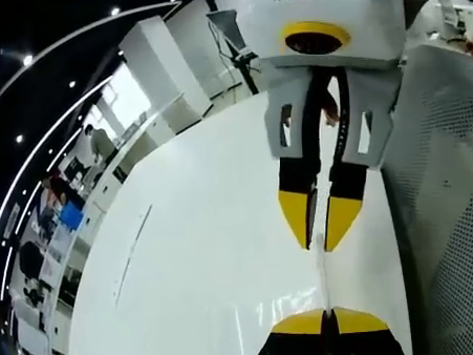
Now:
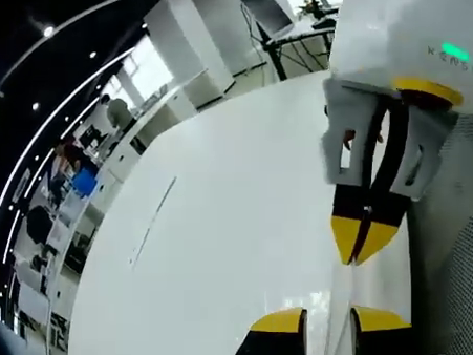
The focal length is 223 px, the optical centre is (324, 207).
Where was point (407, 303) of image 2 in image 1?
[404, 313]
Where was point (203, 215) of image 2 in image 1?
[179, 240]
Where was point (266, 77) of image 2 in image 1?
[239, 94]
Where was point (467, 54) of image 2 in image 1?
moved
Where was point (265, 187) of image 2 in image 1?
[239, 204]
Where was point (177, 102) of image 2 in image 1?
[157, 129]
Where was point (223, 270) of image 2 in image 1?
[201, 296]
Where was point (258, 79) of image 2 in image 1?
[231, 97]
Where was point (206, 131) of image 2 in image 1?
[181, 154]
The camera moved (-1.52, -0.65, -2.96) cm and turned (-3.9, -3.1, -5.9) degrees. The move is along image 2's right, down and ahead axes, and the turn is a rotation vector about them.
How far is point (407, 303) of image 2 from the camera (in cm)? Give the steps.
Same point in image 1: (404, 313)
Lens distortion: too large to triangulate
Depth ≈ 21.1 cm
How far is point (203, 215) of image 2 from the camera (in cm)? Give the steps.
Same point in image 1: (179, 240)
Lens distortion: too large to triangulate
Depth ≈ 39.5 cm
